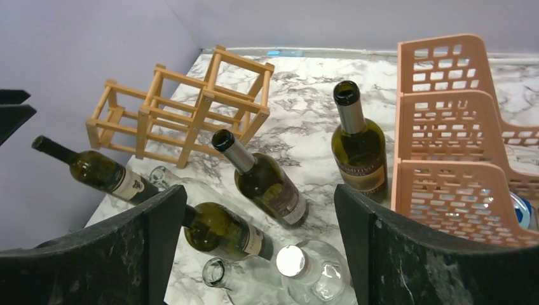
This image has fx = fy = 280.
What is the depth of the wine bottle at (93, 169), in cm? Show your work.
True size ≈ 7.1 cm
Opposite edges: (87, 185), (101, 154)
Apparent size = sqrt((101 - 87)^2 + (185 - 154)^2) = 34 px
Depth = focal length * true size / apparent size = 280 * 7.1 / 34 = 58.5 cm
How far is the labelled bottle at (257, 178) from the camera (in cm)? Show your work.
True size ≈ 6.9 cm
Opposite edges: (242, 194), (275, 161)
Apparent size = sqrt((275 - 242)^2 + (194 - 161)^2) = 47 px
Depth = focal length * true size / apparent size = 280 * 6.9 / 47 = 41.1 cm
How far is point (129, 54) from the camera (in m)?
0.84
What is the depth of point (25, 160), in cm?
68.1
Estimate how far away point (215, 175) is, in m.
0.70
